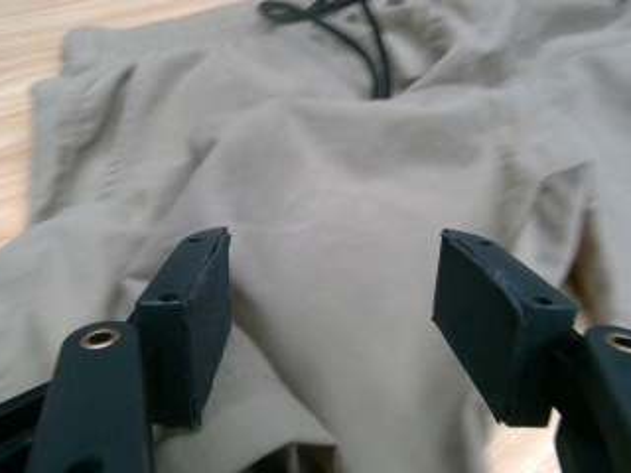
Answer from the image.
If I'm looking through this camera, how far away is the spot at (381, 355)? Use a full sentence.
Along the camera's viewing axis, the spot at (381, 355) is 157 millimetres out.
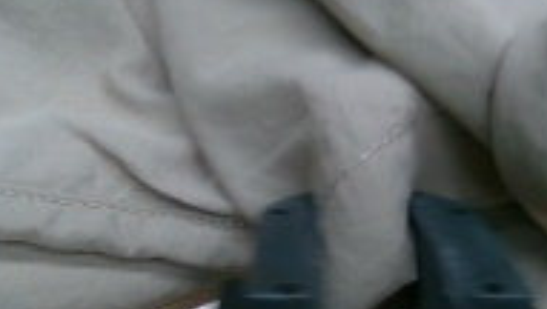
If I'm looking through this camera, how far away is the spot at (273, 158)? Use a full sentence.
Along the camera's viewing axis, the spot at (273, 158) is 112 millimetres out.
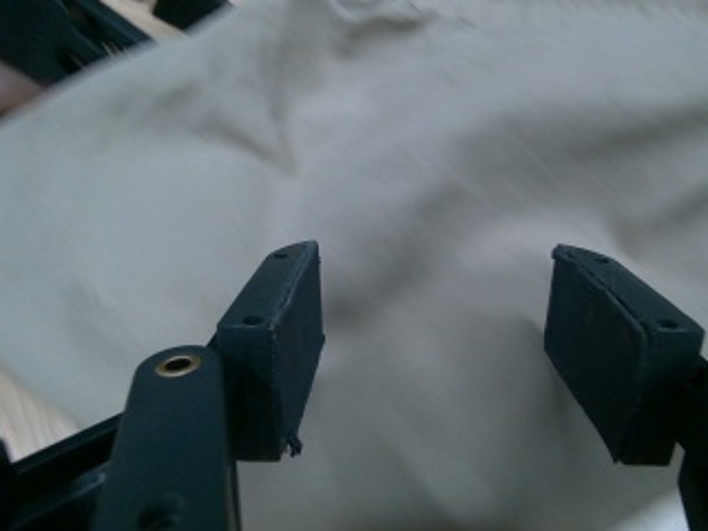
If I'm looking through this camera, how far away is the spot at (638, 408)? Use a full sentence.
Along the camera's viewing axis, the spot at (638, 408) is 72 millimetres out.
